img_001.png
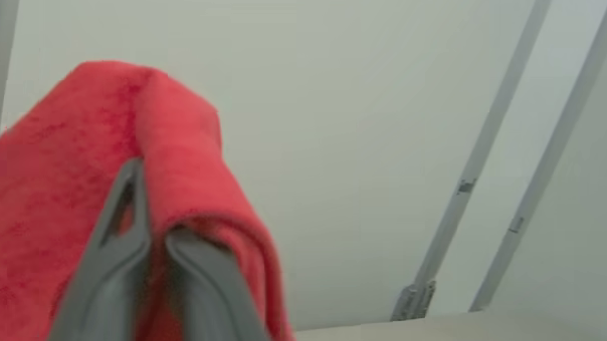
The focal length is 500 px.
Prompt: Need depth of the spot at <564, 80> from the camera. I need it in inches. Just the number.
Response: 46.3

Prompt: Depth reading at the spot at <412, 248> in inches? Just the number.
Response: 50.4

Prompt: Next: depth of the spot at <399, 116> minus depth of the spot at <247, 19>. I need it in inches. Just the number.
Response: 12.3

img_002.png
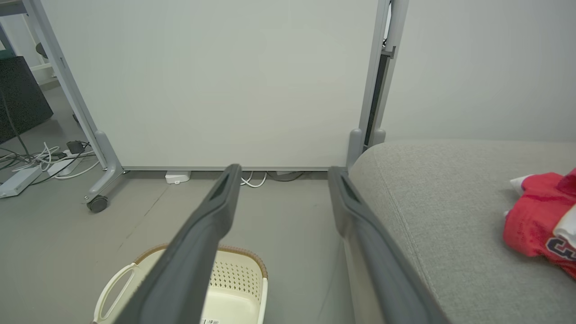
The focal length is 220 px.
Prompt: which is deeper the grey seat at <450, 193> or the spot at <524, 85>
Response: spot at <524, 85>

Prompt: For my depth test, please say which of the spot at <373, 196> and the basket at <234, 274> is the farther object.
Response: basket at <234, 274>

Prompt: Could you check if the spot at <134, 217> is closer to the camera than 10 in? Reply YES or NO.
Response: NO

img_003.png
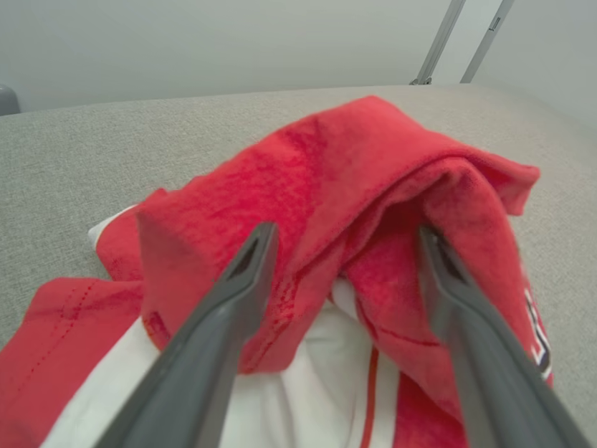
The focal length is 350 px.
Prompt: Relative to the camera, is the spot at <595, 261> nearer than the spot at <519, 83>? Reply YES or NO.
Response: YES

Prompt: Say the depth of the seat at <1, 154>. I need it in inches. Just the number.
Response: 11.4

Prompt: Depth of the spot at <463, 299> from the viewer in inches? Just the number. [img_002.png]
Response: 8.0

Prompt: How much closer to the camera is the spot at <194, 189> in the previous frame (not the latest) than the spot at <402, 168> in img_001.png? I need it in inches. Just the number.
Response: 8.8

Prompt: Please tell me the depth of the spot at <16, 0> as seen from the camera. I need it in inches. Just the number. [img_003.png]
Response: 18.1

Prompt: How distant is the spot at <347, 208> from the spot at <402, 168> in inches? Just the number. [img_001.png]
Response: 5.9

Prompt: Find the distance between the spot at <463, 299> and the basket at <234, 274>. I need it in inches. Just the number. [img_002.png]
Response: 17.4

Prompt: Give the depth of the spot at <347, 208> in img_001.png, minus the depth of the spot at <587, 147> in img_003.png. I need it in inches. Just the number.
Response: 18.4

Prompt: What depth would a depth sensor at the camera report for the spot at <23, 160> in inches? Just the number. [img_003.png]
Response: 11.3

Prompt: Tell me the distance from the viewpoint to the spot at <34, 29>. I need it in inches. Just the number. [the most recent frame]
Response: 19.3

